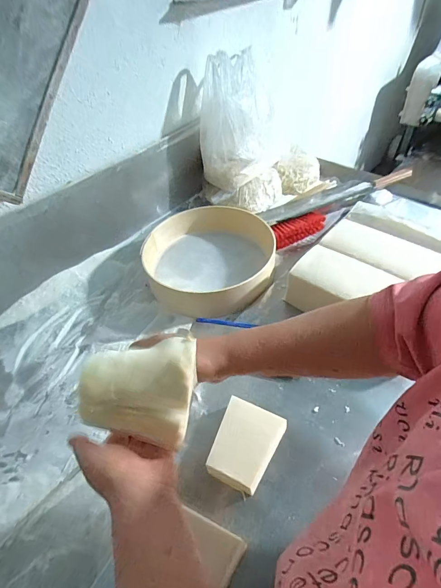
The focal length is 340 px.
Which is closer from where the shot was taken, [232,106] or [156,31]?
[156,31]

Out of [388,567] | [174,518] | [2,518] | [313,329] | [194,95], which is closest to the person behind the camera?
[388,567]

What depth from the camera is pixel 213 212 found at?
33.09 inches

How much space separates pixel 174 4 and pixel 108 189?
421 millimetres

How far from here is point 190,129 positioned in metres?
0.897

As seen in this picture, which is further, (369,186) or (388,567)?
(369,186)

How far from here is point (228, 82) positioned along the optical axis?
81.8cm

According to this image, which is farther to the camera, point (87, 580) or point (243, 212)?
point (243, 212)

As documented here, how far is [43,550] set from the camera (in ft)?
1.428

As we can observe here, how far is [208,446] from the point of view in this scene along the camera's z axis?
0.514 m

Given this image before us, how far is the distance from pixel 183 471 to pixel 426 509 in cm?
37.0

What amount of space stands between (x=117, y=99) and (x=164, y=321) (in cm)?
48.3

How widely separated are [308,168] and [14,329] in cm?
84.8

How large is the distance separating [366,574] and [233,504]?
0.979 feet

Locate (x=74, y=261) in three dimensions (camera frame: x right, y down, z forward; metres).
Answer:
(-0.353, -0.080, 0.831)

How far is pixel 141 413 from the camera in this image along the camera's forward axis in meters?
0.333

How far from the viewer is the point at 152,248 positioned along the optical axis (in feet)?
2.674

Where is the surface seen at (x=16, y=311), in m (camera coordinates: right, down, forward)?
(-0.436, 0.038, 0.735)

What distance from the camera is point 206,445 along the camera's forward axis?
51.5 centimetres

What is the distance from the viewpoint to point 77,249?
32.49 inches

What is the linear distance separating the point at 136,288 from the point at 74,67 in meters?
0.436

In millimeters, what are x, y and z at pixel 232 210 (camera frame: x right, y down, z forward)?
(29, -203, 832)

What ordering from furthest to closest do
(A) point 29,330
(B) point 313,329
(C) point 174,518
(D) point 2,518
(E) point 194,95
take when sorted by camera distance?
(E) point 194,95 > (A) point 29,330 > (D) point 2,518 > (B) point 313,329 > (C) point 174,518
